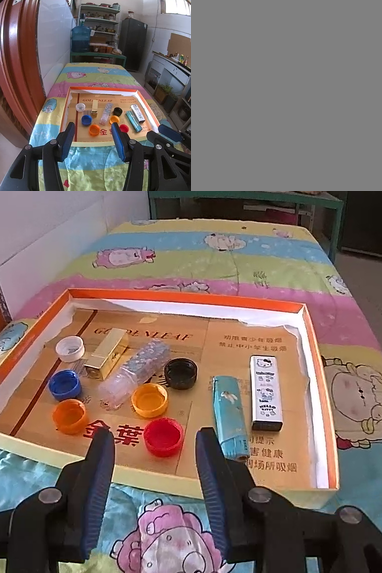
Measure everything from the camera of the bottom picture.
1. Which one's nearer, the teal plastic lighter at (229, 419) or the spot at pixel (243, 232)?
The teal plastic lighter at (229, 419)
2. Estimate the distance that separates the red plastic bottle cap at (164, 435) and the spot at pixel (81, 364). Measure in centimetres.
12.8 centimetres
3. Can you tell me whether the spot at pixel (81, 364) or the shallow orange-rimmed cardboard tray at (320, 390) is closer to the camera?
The shallow orange-rimmed cardboard tray at (320, 390)
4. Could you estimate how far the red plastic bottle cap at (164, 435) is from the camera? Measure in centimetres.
24.1 centimetres
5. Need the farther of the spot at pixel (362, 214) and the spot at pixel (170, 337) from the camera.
The spot at pixel (362, 214)
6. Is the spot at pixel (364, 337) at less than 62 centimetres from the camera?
Yep
